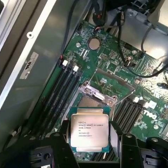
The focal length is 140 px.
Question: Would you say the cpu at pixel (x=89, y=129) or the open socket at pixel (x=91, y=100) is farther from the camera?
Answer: the open socket

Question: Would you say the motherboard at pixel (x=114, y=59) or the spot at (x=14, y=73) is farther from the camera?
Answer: the motherboard at pixel (x=114, y=59)

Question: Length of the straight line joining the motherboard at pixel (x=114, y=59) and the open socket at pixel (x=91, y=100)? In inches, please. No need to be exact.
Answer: about 3 in

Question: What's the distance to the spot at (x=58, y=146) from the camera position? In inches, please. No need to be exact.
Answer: about 3 in

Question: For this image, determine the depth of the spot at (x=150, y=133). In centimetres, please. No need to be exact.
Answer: about 26 cm

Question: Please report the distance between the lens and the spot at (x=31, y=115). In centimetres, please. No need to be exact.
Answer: about 25 cm

